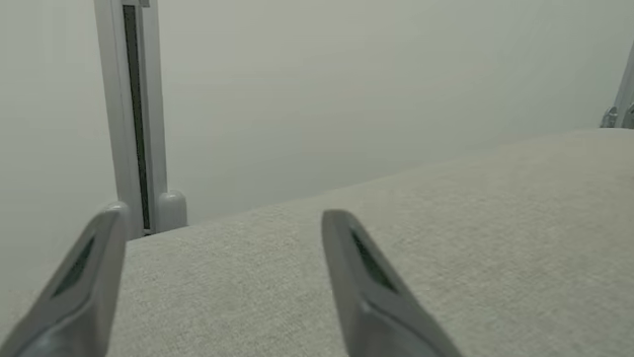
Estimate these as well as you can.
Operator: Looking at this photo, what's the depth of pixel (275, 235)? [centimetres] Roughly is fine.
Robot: It's 31 cm away.
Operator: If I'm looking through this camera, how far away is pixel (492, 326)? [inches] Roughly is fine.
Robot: About 10 in.
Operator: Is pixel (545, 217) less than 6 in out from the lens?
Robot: No
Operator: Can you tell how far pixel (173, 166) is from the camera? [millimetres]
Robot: Maybe 629 mm.
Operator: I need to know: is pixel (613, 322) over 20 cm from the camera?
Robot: Yes
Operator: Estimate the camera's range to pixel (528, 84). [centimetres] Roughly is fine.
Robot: Its depth is about 100 cm.
